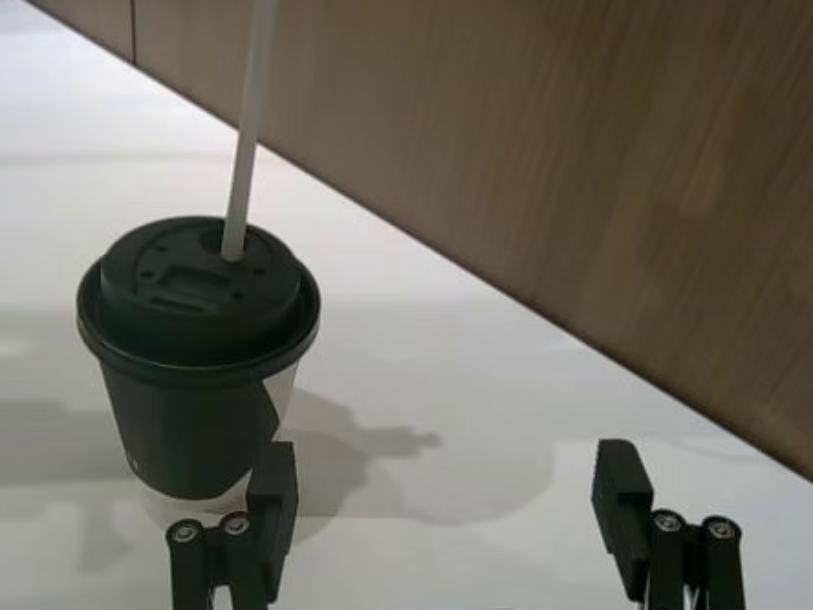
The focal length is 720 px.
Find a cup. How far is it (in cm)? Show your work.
Position in the image: (200, 336)
Opposite edges: (108, 394), (317, 315)
Apparent span = √((317 - 108)² + (394 - 315)²) = 223 px
True span ≈ 8.2 cm
Distance = focal length × true span / apparent span = 720 × 8.2 / 223 = 26.5 cm
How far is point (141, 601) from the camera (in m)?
0.275
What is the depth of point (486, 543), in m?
0.323
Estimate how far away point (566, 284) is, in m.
0.446
